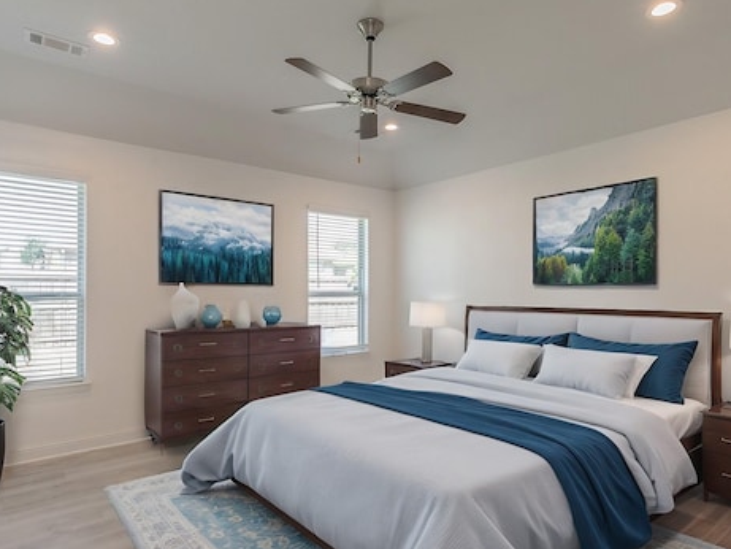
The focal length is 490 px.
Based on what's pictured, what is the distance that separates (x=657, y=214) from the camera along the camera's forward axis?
153 inches

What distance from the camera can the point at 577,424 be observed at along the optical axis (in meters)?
2.68

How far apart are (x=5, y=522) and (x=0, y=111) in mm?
2863

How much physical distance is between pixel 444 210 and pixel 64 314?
3898 mm

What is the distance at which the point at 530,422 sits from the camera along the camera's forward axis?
2.63 meters

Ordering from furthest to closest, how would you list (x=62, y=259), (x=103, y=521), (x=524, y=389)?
(x=62, y=259) > (x=524, y=389) > (x=103, y=521)

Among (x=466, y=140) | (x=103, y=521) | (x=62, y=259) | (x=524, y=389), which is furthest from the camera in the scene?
(x=466, y=140)

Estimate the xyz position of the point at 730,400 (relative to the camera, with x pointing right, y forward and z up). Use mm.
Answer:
(2586, 3438, -894)

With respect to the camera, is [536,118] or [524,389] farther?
[536,118]

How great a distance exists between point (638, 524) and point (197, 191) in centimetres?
430

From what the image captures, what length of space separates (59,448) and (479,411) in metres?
3.38

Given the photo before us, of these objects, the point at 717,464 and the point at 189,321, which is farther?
the point at 189,321

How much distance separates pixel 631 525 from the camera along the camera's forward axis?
2.31 meters

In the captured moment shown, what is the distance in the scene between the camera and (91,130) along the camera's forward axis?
413 centimetres

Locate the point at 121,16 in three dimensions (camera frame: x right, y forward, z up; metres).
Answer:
(-1.42, 2.91, 1.50)

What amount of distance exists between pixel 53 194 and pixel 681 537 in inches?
195

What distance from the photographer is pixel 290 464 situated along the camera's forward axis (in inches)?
104

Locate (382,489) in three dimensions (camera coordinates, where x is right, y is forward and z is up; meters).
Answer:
(0.08, 2.09, -0.92)

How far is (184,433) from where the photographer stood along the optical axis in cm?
415

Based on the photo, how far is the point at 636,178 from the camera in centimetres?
400

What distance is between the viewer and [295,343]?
484cm

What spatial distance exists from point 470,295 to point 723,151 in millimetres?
2582

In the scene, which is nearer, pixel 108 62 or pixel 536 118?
pixel 108 62
